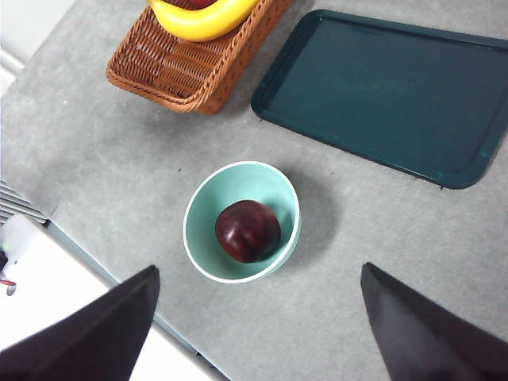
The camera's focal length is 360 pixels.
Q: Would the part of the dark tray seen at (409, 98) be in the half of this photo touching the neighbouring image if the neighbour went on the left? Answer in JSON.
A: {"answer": "no"}
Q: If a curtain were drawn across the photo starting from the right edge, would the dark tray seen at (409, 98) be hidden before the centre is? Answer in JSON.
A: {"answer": "yes"}
